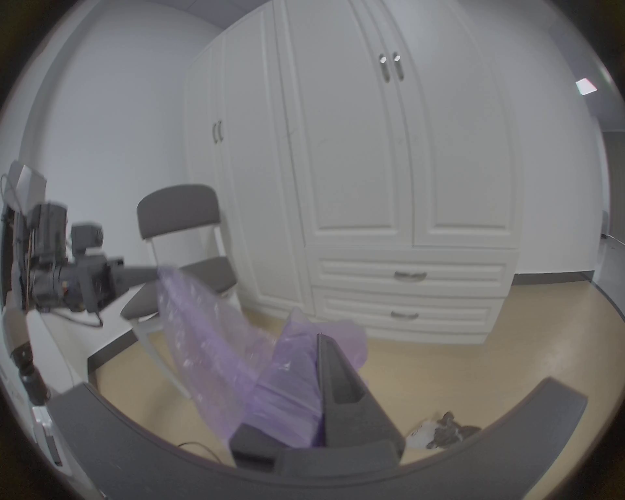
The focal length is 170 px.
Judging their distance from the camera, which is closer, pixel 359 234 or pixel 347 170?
pixel 347 170

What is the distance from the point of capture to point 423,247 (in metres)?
0.491

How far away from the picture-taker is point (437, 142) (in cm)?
37.1

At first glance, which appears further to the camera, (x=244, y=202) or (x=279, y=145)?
(x=244, y=202)

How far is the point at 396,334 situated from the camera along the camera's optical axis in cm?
64.2

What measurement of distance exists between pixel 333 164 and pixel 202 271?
1.973 feet

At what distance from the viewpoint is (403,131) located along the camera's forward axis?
40.3 cm

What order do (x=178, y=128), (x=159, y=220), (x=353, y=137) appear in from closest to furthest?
(x=353, y=137) → (x=159, y=220) → (x=178, y=128)

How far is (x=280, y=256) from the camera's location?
0.756 m

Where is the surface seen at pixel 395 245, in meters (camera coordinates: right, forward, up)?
(0.277, 0.530, 0.018)

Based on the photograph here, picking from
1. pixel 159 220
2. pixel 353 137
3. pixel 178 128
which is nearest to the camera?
pixel 353 137

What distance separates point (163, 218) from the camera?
58.3 cm

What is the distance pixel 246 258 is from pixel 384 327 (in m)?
0.754

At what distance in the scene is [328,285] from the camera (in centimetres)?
69.6

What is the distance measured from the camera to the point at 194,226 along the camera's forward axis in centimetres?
66.9

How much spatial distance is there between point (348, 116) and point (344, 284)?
60.6 cm

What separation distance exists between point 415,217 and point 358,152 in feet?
0.891

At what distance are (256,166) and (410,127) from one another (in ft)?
1.937

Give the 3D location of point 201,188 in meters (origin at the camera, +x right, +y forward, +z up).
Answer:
(-0.509, 0.662, 0.282)

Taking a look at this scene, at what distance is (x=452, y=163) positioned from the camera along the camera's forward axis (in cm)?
37.2

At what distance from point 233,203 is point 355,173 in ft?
1.933

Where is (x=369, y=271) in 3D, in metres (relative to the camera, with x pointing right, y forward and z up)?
(0.209, 0.596, -0.078)
